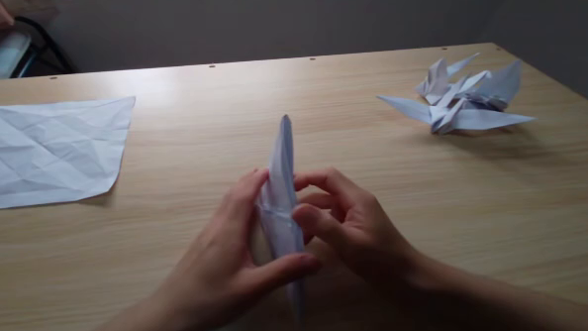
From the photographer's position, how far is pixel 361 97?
1.567 ft

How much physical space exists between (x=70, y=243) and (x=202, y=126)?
0.219 meters

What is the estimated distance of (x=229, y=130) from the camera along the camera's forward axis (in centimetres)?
41.3

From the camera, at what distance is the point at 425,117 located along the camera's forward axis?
16.49 inches

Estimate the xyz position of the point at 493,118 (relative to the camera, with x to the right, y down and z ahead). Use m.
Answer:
(0.243, -0.079, 0.409)

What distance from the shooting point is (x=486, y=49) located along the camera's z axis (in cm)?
57.9

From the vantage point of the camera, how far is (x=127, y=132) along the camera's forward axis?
15.51 inches

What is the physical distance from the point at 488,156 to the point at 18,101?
0.640 metres

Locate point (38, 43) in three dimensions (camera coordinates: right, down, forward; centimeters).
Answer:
(-71.4, -44.4, 74.8)

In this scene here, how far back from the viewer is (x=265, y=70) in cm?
50.0

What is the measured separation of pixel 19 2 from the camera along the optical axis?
0.657 meters

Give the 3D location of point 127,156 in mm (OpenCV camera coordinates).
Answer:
(-203, -14, 372)

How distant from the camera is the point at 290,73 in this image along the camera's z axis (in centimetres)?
50.2

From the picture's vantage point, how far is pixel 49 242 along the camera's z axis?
0.294 m

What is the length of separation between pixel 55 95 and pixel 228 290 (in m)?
0.439
